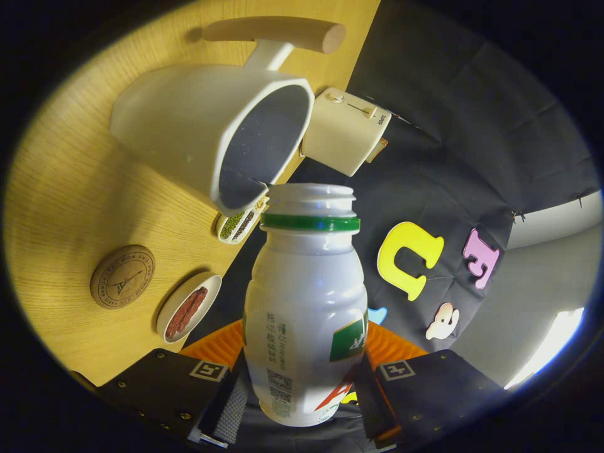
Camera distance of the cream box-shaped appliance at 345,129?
About 12.8 in
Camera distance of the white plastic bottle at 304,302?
About 2.7 in
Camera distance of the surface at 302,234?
About 2.9 in
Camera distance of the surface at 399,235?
About 26.9 in
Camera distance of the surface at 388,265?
About 26.6 in
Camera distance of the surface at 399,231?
About 27.0 in
